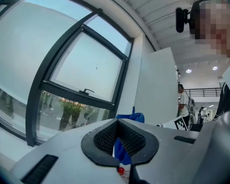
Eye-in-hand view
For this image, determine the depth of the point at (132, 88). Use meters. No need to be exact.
0.80 m
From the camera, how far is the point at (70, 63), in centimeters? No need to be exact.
59 cm
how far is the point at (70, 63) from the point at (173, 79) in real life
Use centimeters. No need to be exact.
106 cm
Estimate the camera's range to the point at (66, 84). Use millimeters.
587 mm
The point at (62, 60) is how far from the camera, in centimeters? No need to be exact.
53 cm
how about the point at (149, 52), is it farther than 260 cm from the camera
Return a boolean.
false
